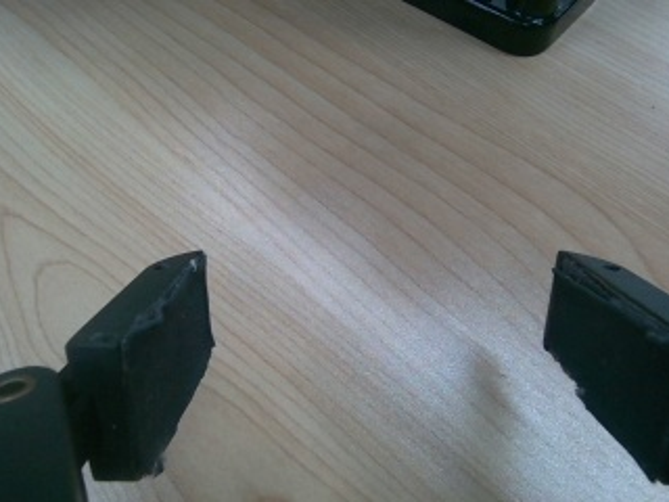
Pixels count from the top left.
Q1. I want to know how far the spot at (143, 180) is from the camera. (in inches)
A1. 6 in

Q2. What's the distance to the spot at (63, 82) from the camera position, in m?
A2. 0.18 m

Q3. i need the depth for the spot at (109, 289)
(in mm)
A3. 140 mm

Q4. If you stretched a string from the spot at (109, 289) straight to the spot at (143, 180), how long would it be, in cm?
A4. 4 cm

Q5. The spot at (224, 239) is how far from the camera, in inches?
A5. 6 in

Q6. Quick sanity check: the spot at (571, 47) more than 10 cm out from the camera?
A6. Yes

